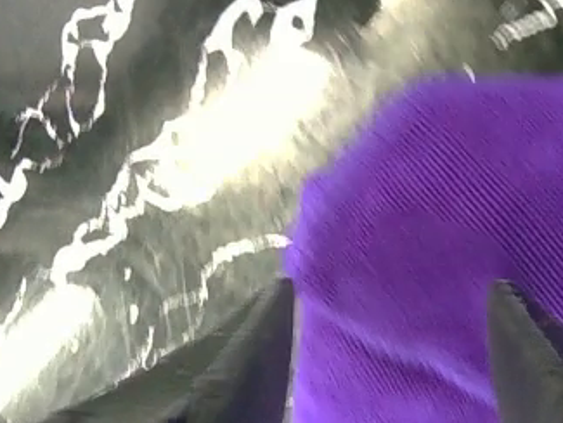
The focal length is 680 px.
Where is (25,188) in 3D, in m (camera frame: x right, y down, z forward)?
(-0.092, -0.009, 0.264)

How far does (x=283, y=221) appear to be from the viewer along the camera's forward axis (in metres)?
0.230

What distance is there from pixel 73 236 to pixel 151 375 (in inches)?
6.85

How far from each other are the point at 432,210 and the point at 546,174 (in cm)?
2.8

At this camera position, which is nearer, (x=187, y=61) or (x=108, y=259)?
(x=187, y=61)

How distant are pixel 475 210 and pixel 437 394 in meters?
0.058

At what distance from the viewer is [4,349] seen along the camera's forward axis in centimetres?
28.4

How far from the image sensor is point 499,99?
152 mm

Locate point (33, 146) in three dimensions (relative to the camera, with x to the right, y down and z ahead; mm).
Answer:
(-87, -23, 259)

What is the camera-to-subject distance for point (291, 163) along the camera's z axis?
0.224 m

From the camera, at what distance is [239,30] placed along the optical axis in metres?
0.222

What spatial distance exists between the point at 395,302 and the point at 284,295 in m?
0.034

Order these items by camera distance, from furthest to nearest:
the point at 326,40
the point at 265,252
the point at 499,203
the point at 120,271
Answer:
the point at 120,271
the point at 265,252
the point at 326,40
the point at 499,203

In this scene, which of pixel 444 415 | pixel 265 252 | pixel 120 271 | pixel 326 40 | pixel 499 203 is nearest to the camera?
pixel 499 203

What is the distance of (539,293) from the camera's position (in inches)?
5.89

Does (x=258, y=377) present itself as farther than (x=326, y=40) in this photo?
No

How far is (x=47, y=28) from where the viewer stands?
247 millimetres

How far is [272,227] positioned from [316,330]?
0.210 ft

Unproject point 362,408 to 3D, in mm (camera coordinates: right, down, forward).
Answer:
(23, 55, 187)

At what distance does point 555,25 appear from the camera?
0.186 metres

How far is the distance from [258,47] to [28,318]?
0.140 m

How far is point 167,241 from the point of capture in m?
0.248

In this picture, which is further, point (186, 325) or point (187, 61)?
point (186, 325)
